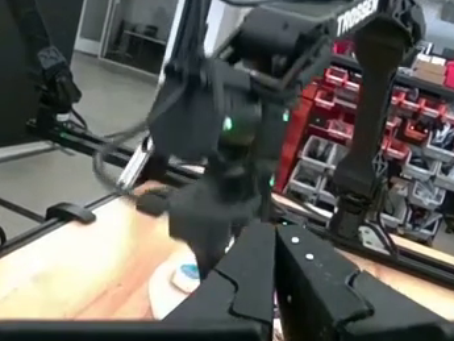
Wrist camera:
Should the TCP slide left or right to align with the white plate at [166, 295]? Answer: Left
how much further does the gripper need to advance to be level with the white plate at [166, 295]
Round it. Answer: 26 cm
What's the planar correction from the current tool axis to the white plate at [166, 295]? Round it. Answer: Left: 8 cm / down: 23 cm
